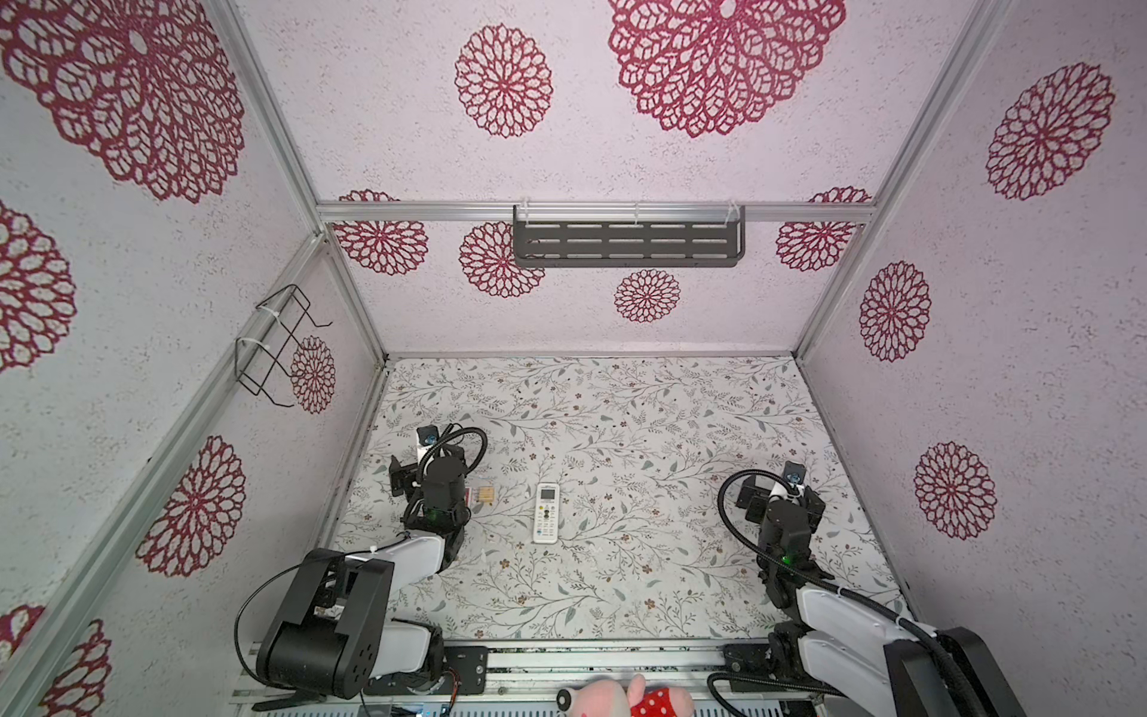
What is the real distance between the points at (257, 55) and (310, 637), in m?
0.914
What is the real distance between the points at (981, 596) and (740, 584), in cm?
37.7
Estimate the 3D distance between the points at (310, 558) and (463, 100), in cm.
78.5
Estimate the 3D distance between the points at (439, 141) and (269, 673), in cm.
87.1
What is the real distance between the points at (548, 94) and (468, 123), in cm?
15.9
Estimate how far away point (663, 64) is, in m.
0.764
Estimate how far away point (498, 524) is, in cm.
91.9
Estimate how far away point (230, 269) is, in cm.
73.0
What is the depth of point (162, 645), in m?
0.615
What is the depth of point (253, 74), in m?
0.747
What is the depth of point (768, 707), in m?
0.722
